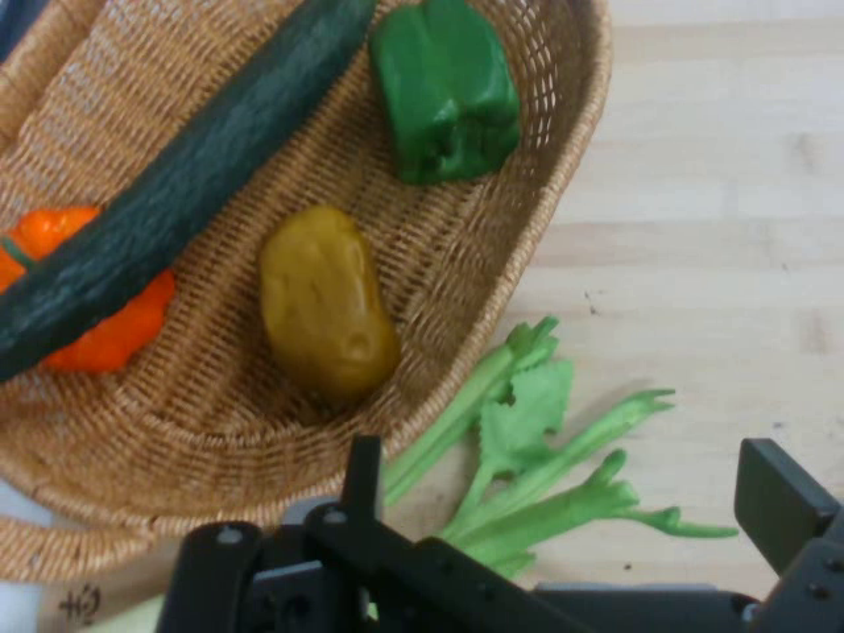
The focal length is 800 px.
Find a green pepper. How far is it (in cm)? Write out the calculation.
Pixel: (450, 95)
Endpoints: (385, 104), (510, 74)
Apparent size = √((510 - 385)² + (104 - 74)²) = 129 px
Physical size ≈ 5.8 cm
Distance from the camera = focal length · physical size / apparent size = 800 · 5.8 / 129 = 36.0 cm
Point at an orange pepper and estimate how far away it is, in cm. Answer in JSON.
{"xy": [103, 350], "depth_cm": 35.8}
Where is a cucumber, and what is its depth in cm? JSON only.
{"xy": [77, 286], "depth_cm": 31.2}
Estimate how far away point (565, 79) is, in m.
0.385
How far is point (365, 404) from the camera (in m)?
0.375
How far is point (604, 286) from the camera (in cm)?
39.5
